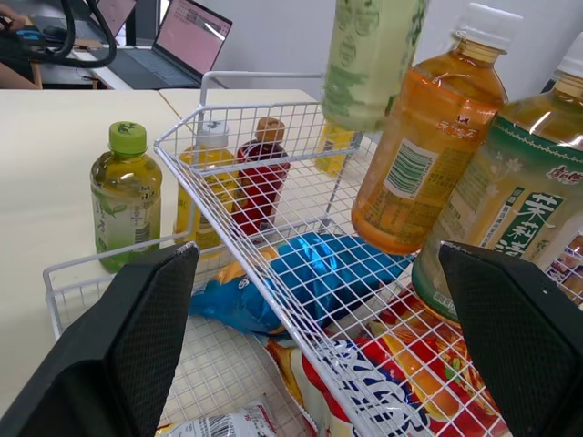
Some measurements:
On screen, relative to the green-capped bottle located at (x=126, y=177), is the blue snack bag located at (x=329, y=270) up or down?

Down.

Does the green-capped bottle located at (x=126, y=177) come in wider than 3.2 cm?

Yes.

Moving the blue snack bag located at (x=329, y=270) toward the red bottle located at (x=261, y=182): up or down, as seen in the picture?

Up.

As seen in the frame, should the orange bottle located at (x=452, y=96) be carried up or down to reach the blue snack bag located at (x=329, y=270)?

Down.

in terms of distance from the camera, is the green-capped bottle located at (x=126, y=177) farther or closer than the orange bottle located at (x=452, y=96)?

Farther.

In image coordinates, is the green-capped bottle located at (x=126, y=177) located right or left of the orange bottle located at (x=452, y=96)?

Left.

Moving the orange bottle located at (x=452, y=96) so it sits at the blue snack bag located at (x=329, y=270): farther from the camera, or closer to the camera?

Farther.

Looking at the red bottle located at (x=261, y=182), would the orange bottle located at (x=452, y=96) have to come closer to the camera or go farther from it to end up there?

Farther.

